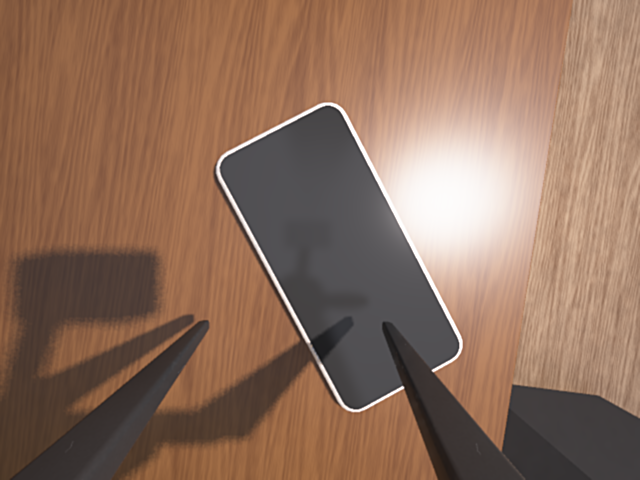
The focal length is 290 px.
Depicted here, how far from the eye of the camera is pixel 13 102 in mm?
155

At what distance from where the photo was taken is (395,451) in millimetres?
168

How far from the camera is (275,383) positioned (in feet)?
0.54

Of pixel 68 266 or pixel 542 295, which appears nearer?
pixel 68 266

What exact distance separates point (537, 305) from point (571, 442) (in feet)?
1.52

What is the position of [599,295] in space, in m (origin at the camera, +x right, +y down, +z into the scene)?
(1.073, 0.213, 1.113)

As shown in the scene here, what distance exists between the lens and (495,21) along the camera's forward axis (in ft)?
0.54

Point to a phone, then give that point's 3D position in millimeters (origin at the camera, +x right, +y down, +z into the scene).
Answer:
(337, 252), at (9, 7, 156)

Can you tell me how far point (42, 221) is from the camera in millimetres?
157

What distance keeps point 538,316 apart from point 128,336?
135.2 centimetres

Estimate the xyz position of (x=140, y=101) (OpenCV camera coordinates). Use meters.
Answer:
(-0.098, -0.076, 0.158)

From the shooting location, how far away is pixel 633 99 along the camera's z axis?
3.619ft

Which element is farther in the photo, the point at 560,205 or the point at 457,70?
the point at 560,205

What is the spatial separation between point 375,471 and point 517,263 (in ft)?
0.48

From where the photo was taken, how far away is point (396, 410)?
0.17m

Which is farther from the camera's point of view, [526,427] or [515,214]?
[526,427]

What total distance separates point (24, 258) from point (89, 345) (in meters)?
0.06

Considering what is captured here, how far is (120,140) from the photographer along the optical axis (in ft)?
0.52
